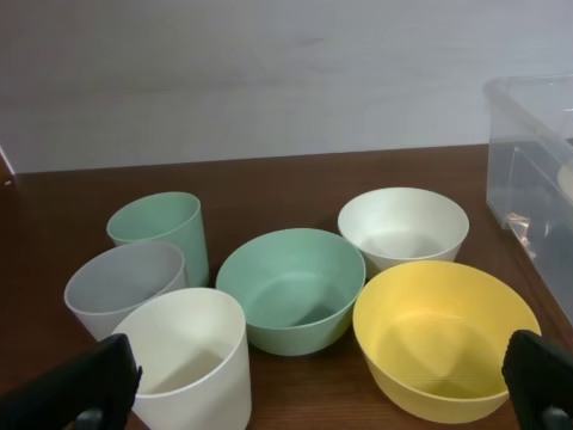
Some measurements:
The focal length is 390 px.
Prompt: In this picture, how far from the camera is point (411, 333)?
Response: The camera is 0.296 m from point (411, 333).

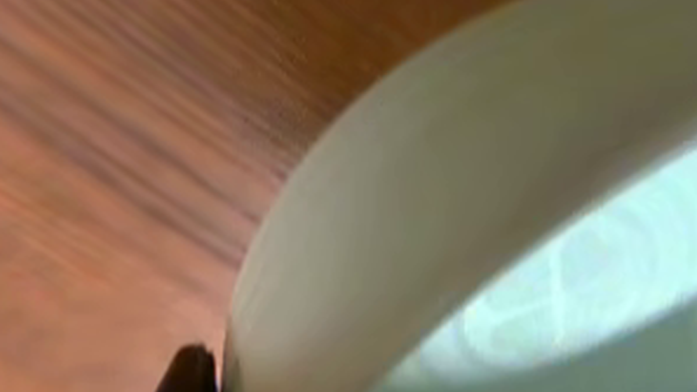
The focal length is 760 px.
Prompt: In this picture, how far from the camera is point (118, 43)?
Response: The camera is 0.127 m from point (118, 43).

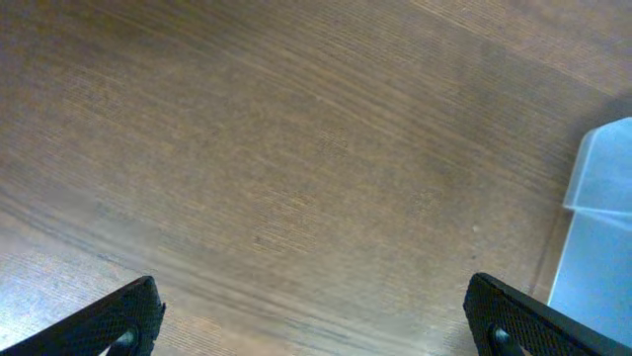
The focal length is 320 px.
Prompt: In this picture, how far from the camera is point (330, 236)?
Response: The camera is 0.237 m from point (330, 236).

